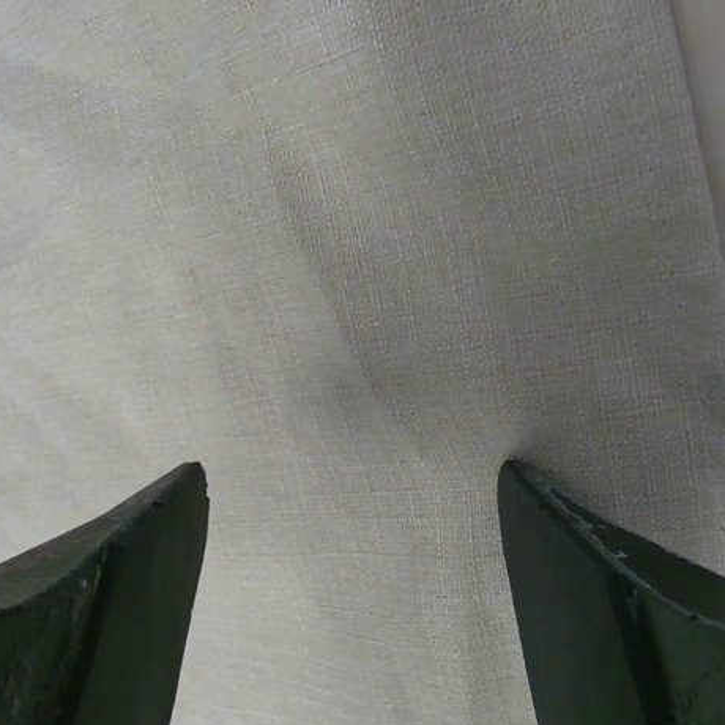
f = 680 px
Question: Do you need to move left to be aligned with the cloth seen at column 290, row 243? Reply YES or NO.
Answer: YES

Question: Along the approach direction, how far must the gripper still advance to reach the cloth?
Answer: ~4.5 centimetres

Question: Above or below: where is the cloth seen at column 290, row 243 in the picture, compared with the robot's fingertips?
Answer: above

